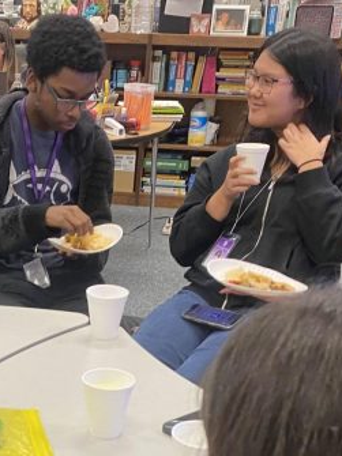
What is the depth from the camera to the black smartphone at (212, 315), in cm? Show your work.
Opposite edges: (186, 310), (236, 323)
Actual span across the view ~ 14.1 cm
Apparent span = sqrt((236 - 186)**2 + (323 - 310)**2) = 52 px
Focal length ~ 670 px
Depth = focal length * actual span / apparent span = 670 * 14.1 / 52 = 181.7 cm
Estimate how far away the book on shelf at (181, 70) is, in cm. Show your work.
Opposite edges: (182, 51), (178, 93)
Actual span across the view ~ 29.0 cm
Apparent span = sqrt((182 - 178)**2 + (93 - 51)**2) = 42 px
Depth = focal length * actual span / apparent span = 670 * 29.0 / 42 = 462.6 cm
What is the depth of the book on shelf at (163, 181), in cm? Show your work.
Opposite edges: (141, 180), (185, 181)
Actual span across the view ~ 31.5 cm
Apparent span = sqrt((185 - 141)**2 + (181 - 180)**2) = 44 px
Depth = focal length * actual span / apparent span = 670 * 31.5 / 44 = 479.7 cm
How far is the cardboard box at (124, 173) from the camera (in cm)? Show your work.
Opposite edges: (124, 149), (124, 192)
Actual span across the view ~ 30.5 cm
Apparent span = 192 - 149 = 43 px
Depth = focal length * actual span / apparent span = 670 * 30.5 / 43 = 475.2 cm
